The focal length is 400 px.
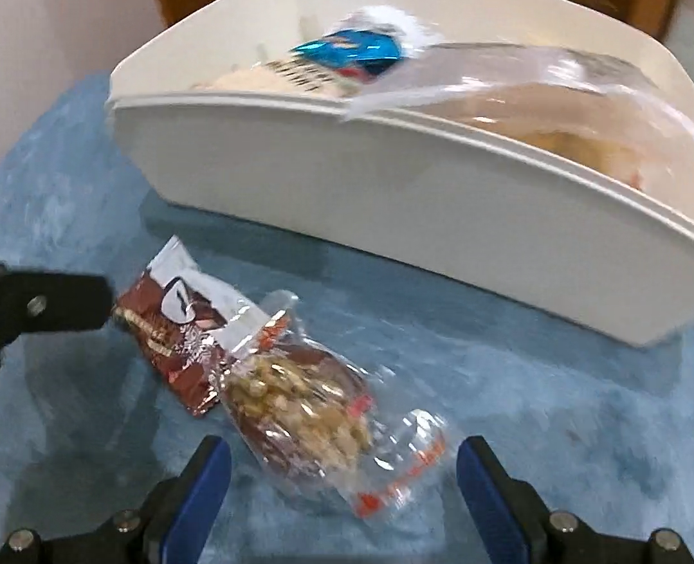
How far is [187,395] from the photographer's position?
14.7 cm

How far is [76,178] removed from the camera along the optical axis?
0.25 meters

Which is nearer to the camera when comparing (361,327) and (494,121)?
(494,121)

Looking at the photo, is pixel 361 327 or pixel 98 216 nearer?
pixel 361 327

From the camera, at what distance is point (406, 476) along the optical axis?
12.5cm

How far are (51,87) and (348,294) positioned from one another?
1087 millimetres

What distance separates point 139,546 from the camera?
6.2 centimetres

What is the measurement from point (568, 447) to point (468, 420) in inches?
1.85

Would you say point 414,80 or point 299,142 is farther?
point 299,142

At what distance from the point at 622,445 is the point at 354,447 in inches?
4.77

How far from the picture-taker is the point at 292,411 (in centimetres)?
12.9

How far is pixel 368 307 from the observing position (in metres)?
0.17

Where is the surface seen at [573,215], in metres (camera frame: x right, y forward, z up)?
(0.075, 0.115, 0.025)

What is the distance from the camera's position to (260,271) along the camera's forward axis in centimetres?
18.8

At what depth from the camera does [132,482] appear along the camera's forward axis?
135mm

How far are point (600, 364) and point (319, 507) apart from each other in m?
0.14

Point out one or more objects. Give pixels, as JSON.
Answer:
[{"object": "clear-wrapped nut pastry", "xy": [304, 403]}]

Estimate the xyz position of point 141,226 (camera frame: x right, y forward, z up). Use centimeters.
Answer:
(-12.3, 21.3, 3.7)
